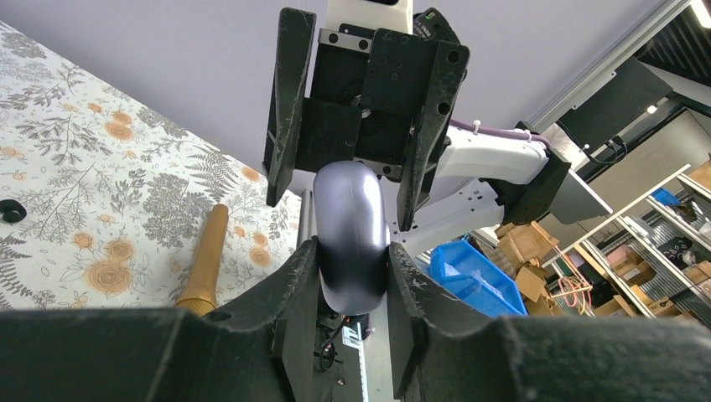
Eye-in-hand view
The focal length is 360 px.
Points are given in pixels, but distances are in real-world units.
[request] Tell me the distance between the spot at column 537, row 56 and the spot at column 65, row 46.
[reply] Straight line: 34.6 inches.
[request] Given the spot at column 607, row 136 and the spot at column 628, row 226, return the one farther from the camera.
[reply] The spot at column 628, row 226, I'd say.
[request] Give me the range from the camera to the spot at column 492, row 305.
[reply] It's roughly 33.7 inches from the lens.
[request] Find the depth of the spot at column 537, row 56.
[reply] 28.3 inches or so.
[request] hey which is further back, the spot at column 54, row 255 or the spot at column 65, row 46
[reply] The spot at column 65, row 46 is further.
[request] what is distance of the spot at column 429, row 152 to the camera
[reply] Approximately 7.9 inches.
